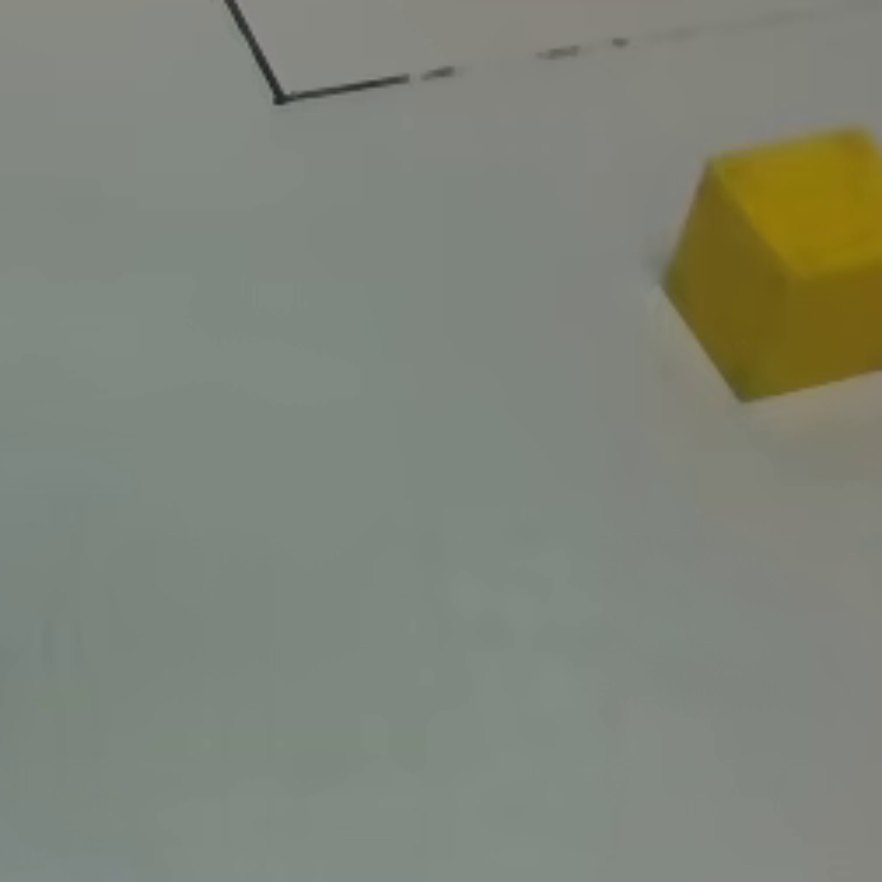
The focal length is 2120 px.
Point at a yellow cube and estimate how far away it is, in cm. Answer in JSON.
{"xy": [810, 257], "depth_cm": 45.1}
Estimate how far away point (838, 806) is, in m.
0.405
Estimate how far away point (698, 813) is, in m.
0.403
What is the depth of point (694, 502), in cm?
45.3
